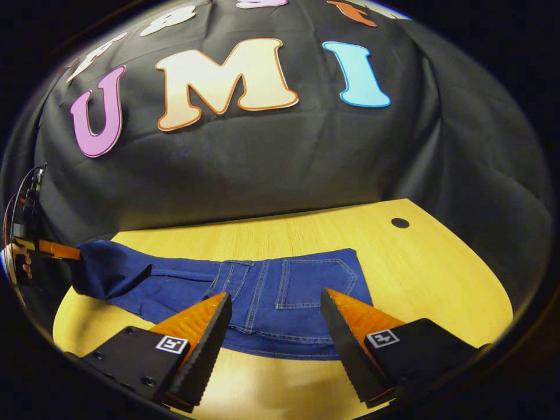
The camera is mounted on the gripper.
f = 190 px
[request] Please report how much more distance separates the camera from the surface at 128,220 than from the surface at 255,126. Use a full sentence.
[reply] The difference in camera distance, the surface at 128,220 minus the surface at 255,126, is 0.106 m.
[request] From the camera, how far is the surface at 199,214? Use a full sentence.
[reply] Looking through the camera, the surface at 199,214 is about 0.531 m away.
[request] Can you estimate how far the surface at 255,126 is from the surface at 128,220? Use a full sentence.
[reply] The surface at 128,220 and the surface at 255,126 are 0.577 m apart.
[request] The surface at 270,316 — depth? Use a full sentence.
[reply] The surface at 270,316 sits 0.227 m from the camera.
